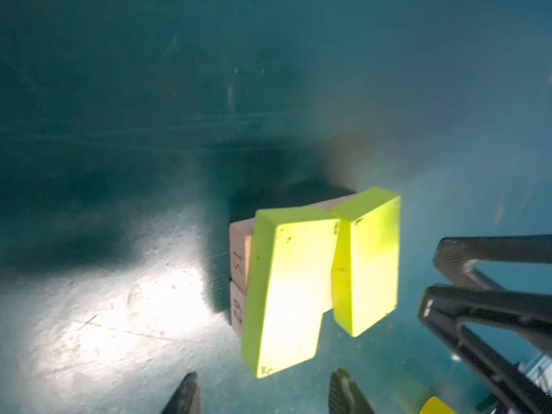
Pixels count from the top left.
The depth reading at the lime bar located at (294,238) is 11 cm.
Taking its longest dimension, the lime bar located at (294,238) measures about 6 cm.
